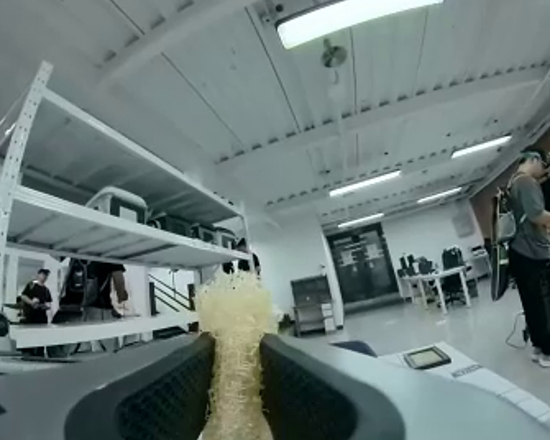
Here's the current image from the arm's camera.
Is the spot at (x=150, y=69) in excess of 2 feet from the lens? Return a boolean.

True

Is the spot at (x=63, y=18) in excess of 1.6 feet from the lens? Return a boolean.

True

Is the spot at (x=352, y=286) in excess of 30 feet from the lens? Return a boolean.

False

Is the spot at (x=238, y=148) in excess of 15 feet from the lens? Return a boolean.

False

